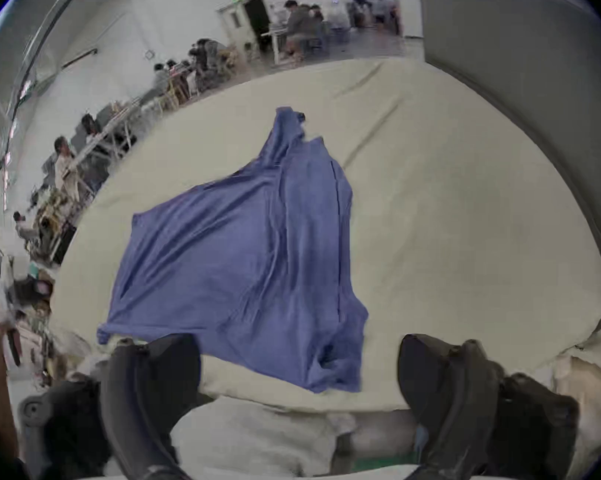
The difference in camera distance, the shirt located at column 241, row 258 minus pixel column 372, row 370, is 120 millimetres.
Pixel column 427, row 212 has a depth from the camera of 302 millimetres.
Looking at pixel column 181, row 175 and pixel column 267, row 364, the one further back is pixel column 181, row 175.
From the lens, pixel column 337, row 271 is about 286 millimetres away.
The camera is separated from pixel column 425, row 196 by 318 millimetres.
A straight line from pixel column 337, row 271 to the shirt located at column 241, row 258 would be 155 millimetres long.
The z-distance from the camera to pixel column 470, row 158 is 335 millimetres.
